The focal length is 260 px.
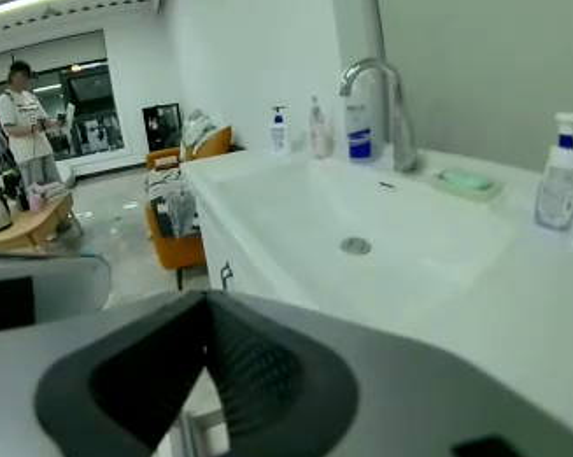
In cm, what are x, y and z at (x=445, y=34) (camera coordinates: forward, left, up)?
(57.8, -46.4, 47.4)

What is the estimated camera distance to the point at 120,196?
8.891 ft

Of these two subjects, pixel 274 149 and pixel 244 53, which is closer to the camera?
pixel 274 149

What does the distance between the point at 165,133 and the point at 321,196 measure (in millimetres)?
3636

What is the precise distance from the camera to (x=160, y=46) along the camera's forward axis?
3.071 m

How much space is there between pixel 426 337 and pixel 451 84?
62.7cm

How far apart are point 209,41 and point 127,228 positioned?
1730 mm

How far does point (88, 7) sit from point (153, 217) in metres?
4.007

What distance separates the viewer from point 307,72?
869 millimetres

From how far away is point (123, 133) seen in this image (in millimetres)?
3422

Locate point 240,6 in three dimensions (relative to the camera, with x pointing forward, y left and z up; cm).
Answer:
(106.2, 17.3, 114.1)

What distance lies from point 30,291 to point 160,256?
4.418ft

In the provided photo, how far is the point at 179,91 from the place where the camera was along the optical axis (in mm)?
3185

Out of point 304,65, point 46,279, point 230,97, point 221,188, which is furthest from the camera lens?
point 230,97

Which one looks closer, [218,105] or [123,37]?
[218,105]

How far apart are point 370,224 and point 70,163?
4532 millimetres

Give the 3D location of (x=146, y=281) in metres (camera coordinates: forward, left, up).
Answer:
(1.474, 0.812, -0.350)

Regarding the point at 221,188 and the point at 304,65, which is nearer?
the point at 221,188

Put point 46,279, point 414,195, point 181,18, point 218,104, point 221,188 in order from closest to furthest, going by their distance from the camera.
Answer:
point 46,279, point 414,195, point 221,188, point 218,104, point 181,18

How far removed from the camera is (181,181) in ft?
6.436

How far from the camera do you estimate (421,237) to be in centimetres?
54.5

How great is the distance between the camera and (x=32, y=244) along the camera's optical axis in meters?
1.126

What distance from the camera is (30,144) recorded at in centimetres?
136.2
